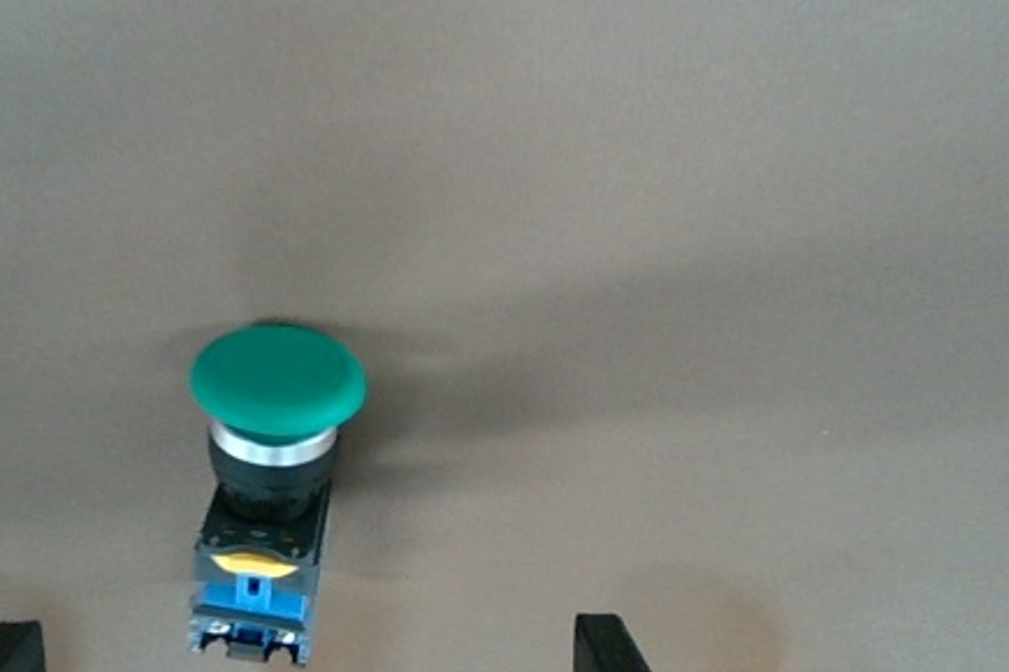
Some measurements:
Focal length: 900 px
If I flick the green button at (267, 381) sideways toward whichever left-or-right border of the image is farthest, does it go left or right? Answer: Right
If the goal is to get the green button at (267, 381) nearer the photo's vertical midline, should I tap its right or left side? Answer: Left
